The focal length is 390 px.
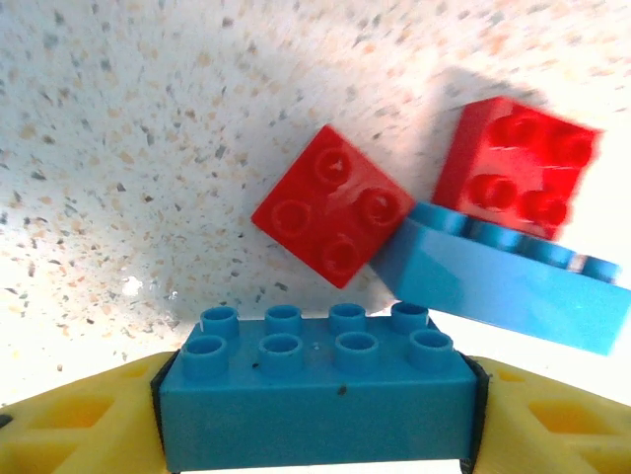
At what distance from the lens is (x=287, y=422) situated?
73 mm

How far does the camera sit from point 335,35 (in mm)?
108

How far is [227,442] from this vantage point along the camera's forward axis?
2.88 inches

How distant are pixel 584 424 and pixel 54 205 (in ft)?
0.453

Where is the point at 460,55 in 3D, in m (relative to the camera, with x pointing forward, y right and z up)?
(0.112, 0.043, 0.053)

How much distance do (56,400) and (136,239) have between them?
55 millimetres

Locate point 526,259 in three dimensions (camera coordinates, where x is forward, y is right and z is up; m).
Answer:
(0.094, 0.052, -0.006)

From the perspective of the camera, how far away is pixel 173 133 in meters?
0.110

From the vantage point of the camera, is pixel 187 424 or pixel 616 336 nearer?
pixel 187 424

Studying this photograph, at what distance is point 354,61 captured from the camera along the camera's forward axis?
110 mm

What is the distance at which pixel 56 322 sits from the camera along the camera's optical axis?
11.9cm

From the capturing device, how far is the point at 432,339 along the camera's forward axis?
0.282 feet

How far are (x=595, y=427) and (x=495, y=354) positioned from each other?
72mm

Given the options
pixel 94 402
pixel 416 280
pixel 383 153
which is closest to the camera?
pixel 94 402

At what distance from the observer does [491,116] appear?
10.0 centimetres

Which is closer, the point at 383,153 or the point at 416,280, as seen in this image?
the point at 416,280

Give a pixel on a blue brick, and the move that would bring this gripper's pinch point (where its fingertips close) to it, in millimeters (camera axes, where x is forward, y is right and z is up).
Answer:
(316, 395), offset (-20, -1, 4)

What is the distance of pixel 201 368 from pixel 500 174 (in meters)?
0.088
